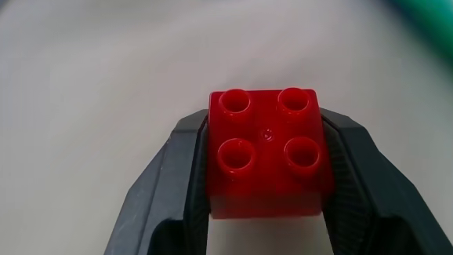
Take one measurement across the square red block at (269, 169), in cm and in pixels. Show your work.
True size: about 3.4 cm
Endpoints: (268, 90), (270, 218)
Size in the image = sqrt((270 - 268)^2 + (218 - 90)^2) = 128 px
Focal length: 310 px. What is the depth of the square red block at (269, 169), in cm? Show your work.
Depth = focal length * true size / size in the image = 310 * 3.4 / 128 = 8.2 cm
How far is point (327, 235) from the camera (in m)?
0.08
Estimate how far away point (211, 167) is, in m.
0.08
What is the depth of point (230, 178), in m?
0.07
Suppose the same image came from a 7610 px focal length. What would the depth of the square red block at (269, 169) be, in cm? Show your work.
Depth = focal length * true size / size in the image = 7610 * 3.4 / 128 = 202.1 cm
